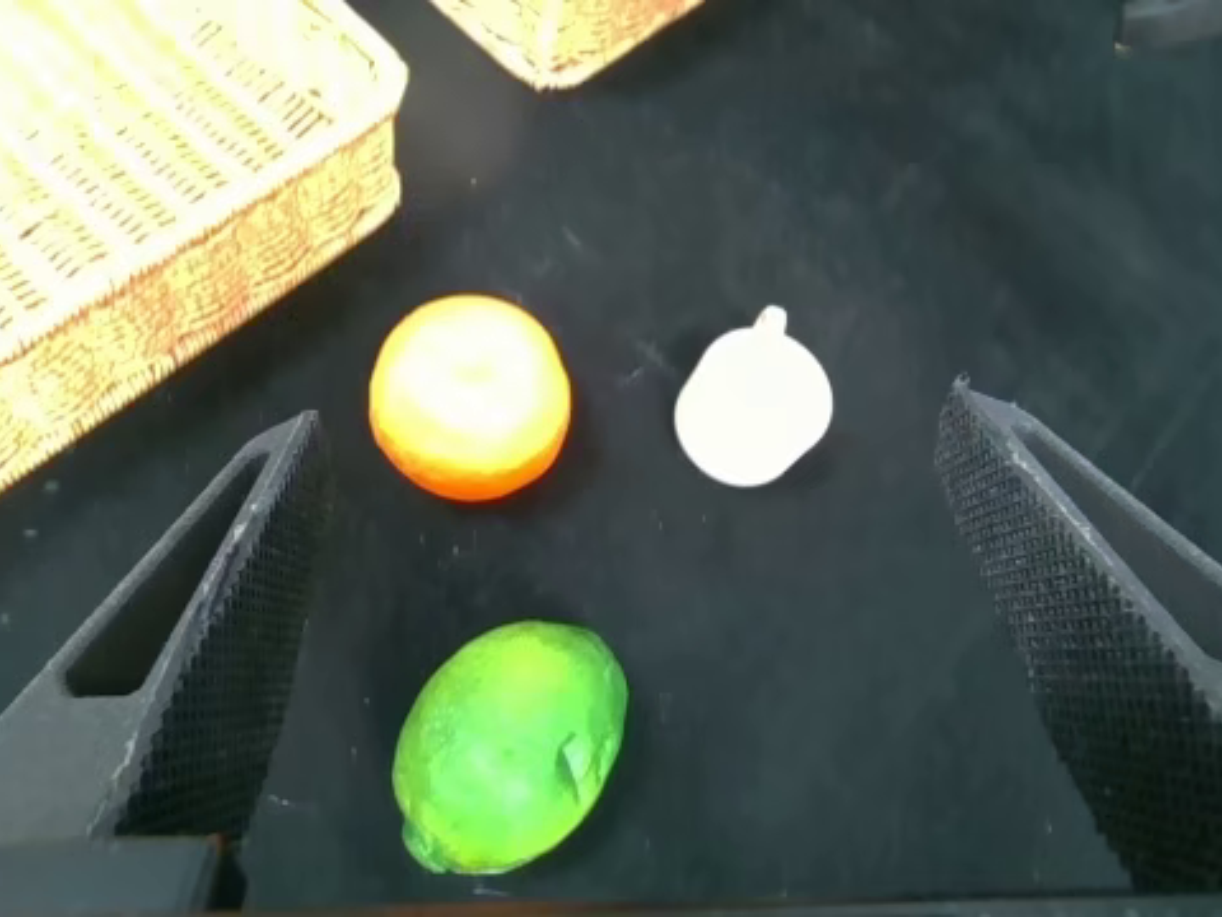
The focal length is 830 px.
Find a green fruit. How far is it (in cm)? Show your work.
Position in the image: (512, 729)
Opposite edges: (404, 728), (608, 769)
Size in pixels = sqrt((608 - 404)^2 + (769 - 728)^2) = 208 px
Actual size ≈ 6.2 cm
Depth = focal length * actual size / size in pixels = 830 * 6.2 / 208 = 24.7 cm
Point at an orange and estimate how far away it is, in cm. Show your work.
Position in the image: (467, 390)
Opposite edges: (469, 296), (469, 500)
Size in pixels = 500 - 296 = 204 px
Actual size ≈ 7.3 cm
Depth = focal length * actual size / size in pixels = 830 * 7.3 / 204 = 29.7 cm
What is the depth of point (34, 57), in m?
0.354
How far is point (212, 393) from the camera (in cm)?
31.9
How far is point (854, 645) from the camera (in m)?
0.322
